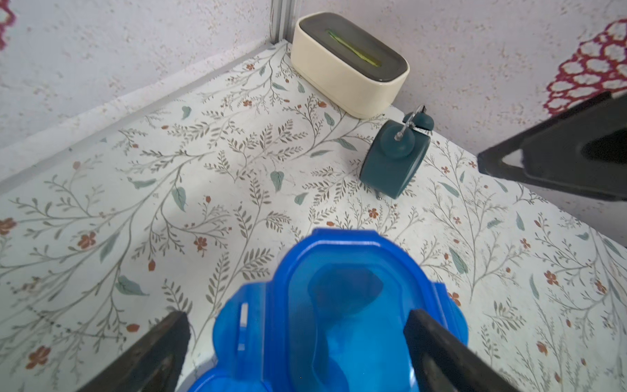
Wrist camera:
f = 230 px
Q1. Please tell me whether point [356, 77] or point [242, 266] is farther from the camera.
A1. Point [356, 77].

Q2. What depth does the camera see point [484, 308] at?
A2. 0.279 metres.

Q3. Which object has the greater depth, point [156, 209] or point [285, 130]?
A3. Point [285, 130].

